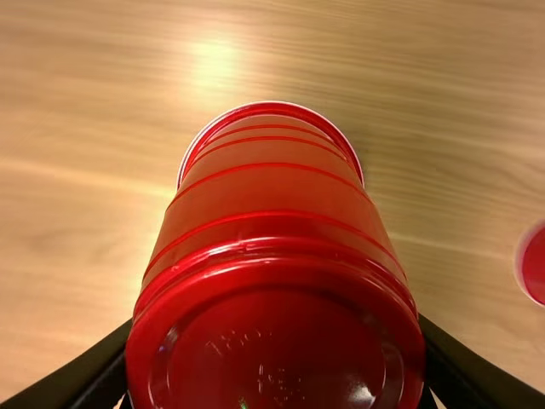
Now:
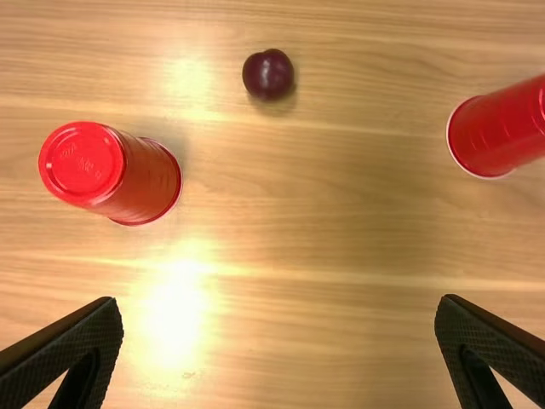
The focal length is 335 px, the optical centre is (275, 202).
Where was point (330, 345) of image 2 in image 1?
out of view
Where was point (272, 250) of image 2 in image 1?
hidden
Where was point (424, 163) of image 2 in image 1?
[487, 285]
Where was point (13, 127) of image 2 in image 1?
[47, 202]
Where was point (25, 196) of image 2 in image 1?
[56, 277]
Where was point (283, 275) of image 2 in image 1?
hidden
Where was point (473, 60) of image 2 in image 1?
out of view
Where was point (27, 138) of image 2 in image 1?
[61, 215]
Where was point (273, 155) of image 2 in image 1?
hidden
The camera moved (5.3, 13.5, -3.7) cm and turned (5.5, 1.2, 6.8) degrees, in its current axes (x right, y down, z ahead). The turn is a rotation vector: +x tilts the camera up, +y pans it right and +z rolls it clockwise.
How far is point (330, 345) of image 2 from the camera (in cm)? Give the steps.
Match in image 1: out of view, so can't triangulate
Depth by eye ~ 35.4 cm
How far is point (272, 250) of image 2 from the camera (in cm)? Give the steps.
Match in image 1: hidden, so can't triangulate
Depth by eye ~ 35.6 cm
